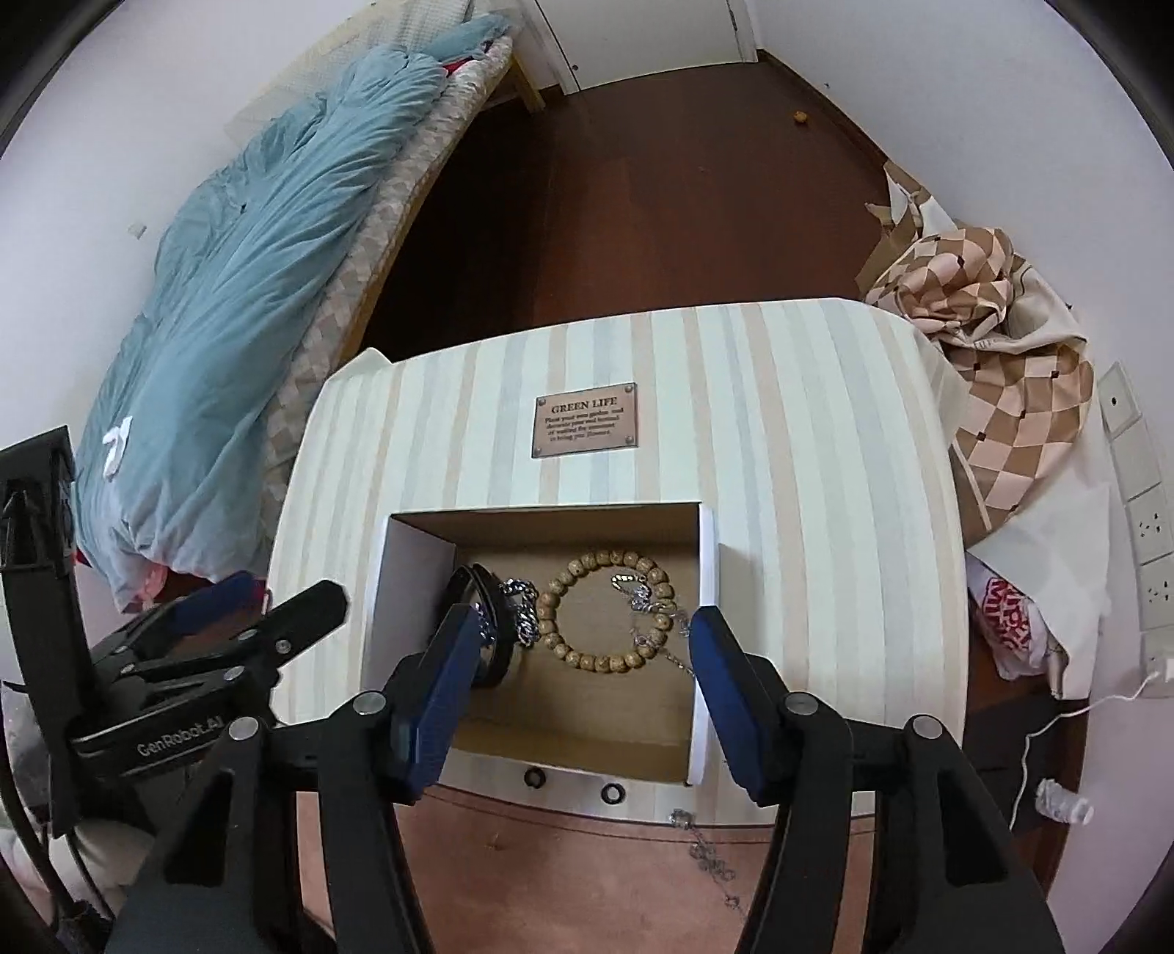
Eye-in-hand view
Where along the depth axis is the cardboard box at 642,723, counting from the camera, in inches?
9.0 in.
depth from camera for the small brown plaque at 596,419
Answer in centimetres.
30.3 cm.
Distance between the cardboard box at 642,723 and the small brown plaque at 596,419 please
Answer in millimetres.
195 mm.
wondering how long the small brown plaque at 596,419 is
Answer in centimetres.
7.2 cm.
